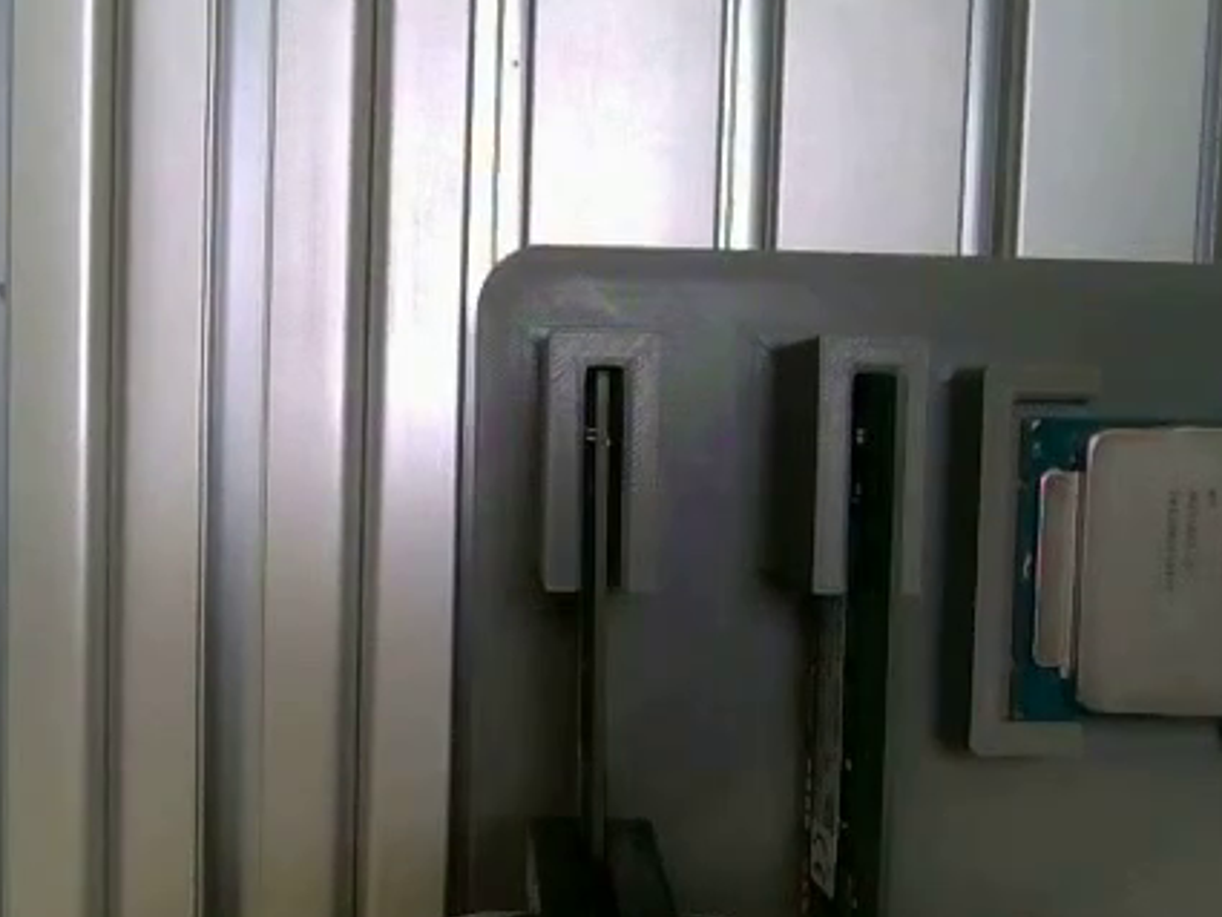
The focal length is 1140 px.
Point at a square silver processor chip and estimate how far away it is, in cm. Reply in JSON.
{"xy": [1206, 521], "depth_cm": 16.3}
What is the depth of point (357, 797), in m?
0.183
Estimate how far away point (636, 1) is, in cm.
17.8
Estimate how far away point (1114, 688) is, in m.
0.164
